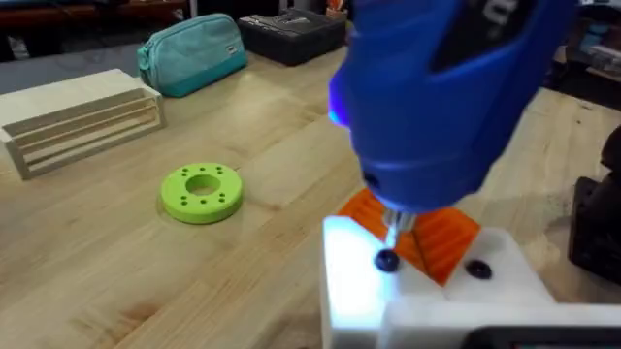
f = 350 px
The screwdriver near (x=446, y=97) lies at a distance from point (x=569, y=185) of about 56.2 centimeters.
The teal pouch near (x=190, y=58) lies at a distance from point (x=301, y=75) of about 22.8 centimeters.
Point (x=571, y=260) lies at a distance from the wooden slat box near (x=79, y=115) of about 60.7 centimeters.
Point (x=80, y=227) lies at a distance from point (x=464, y=159) of about 37.9 centimeters.
